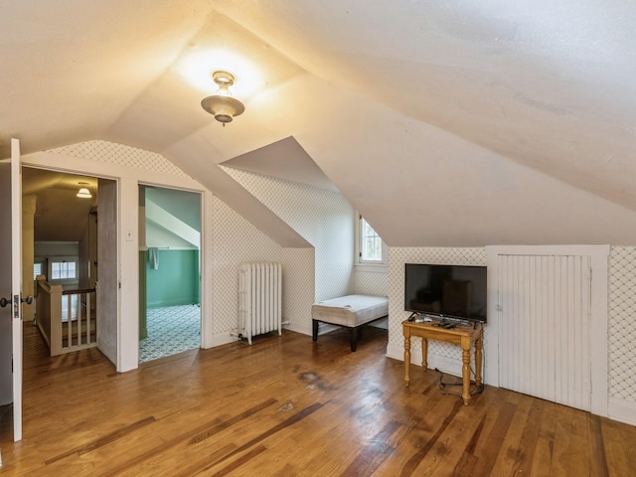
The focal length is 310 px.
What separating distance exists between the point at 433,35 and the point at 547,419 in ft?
9.35

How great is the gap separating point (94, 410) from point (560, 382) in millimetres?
3862

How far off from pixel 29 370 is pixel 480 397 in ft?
14.9

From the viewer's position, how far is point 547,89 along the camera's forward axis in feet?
3.31

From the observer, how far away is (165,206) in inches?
234

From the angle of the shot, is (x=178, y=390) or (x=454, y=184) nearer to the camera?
(x=454, y=184)

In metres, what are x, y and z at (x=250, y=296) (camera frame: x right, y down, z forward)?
(-0.92, 0.80, 4.26)

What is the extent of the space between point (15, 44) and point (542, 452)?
11.4 feet

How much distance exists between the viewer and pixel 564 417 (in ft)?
7.95

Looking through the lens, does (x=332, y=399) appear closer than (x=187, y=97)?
No

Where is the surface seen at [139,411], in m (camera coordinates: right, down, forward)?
(-1.43, 1.39, 2.49)

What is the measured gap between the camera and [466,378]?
2.67 metres

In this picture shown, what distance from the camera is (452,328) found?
9.32 ft

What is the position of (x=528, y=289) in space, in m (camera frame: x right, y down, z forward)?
(1.90, 0.46, 2.82)

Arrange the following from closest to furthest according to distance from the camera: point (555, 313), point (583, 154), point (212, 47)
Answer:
point (583, 154)
point (212, 47)
point (555, 313)

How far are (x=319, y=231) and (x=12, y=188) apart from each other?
3323mm

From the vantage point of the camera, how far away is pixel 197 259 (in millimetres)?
7414

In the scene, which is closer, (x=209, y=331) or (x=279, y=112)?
(x=279, y=112)

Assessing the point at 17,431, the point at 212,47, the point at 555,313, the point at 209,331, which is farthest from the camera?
the point at 209,331

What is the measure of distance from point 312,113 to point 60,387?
11.0 ft

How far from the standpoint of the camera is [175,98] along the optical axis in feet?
7.51

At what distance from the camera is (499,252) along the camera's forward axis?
9.75ft

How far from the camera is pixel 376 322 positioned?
500 cm
